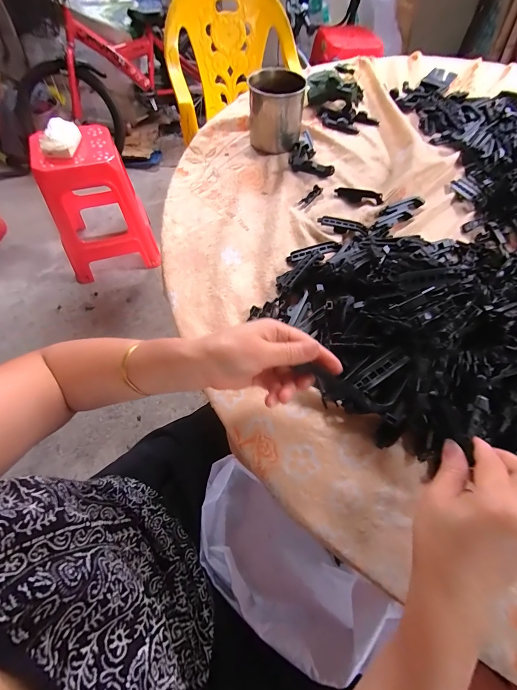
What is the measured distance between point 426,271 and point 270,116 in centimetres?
38.4

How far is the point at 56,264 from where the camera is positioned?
1.369 meters

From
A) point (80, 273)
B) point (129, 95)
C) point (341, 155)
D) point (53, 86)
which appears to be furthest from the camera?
point (129, 95)

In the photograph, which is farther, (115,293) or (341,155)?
(115,293)

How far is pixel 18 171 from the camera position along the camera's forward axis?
159.2 cm

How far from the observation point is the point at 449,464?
0.816 feet

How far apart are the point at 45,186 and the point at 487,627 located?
1.413 meters

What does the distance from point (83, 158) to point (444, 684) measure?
4.573 ft

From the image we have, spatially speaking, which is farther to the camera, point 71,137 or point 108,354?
point 71,137

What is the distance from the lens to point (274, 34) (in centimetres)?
126.2

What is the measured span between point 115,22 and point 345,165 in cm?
189.6

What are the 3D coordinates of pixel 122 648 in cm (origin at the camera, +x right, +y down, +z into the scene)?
(-10.6, 23.6, 23.6)

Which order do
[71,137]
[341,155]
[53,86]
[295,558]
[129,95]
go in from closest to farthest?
[341,155] → [295,558] → [71,137] → [53,86] → [129,95]

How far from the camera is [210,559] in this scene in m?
0.478

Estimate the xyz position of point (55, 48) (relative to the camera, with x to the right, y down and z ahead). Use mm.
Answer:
(-957, -1397, 1433)

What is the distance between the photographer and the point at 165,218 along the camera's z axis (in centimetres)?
45.4

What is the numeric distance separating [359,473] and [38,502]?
0.269m

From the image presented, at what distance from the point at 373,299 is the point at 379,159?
1.196 ft

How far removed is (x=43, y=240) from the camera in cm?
137.0

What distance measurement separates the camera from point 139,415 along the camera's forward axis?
1084 millimetres

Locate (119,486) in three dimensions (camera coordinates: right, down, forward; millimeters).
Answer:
(-201, 204, 439)

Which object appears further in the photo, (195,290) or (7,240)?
(7,240)

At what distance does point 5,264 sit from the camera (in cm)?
128.7
